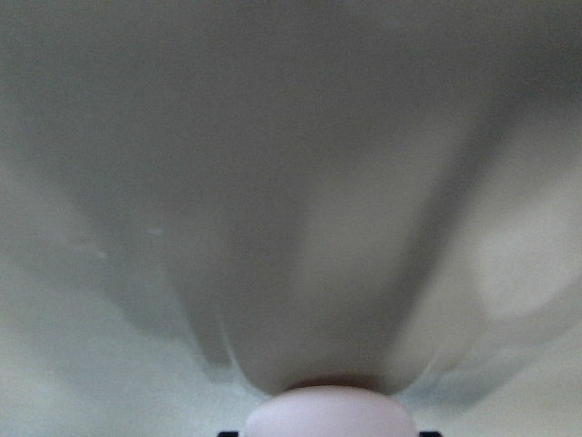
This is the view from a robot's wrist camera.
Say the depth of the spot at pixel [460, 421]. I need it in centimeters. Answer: 17.3 cm
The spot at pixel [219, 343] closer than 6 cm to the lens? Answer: no
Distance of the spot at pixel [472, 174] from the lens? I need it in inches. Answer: 2.7 in
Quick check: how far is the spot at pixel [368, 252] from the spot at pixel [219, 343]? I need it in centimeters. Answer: 5.8 cm
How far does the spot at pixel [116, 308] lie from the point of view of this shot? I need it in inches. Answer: 4.1 in
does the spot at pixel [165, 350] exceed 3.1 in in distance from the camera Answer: yes
